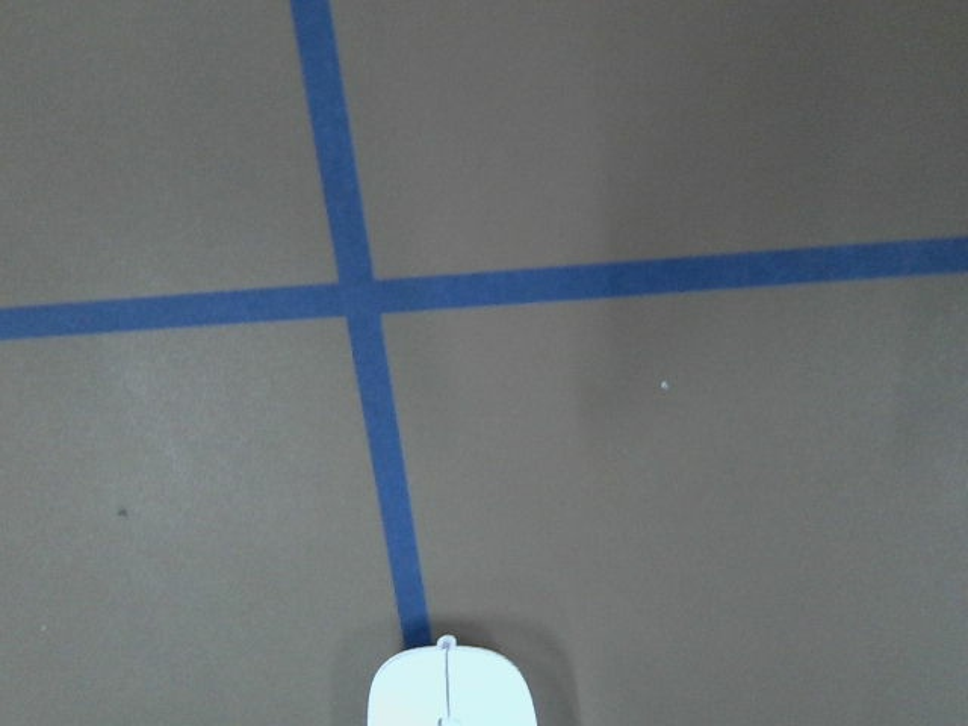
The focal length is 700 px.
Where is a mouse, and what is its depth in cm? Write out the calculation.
Position in the image: (445, 684)
Edges: (372, 680), (525, 680)
Apparent size = 525 − 372 = 153 px
Physical size ≈ 5.0 cm
Depth = focal length × physical size ÷ apparent size = 700 × 5.0 ÷ 153 = 22.9 cm
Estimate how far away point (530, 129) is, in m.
0.181
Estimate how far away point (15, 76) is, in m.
0.185
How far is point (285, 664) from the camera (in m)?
0.248
